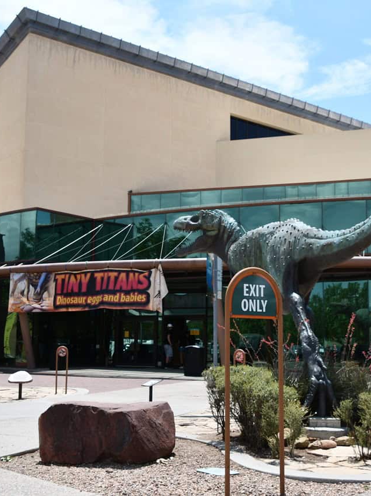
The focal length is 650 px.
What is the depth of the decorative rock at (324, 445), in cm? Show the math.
Endpoints: (308, 444), (337, 444)
Actual size ≈ 34.5 cm
Size in pixels = 337 - 308 = 29 px
Distance = focal length · actual size / size in pixels = 650 · 34.5 / 29 = 773.3 cm
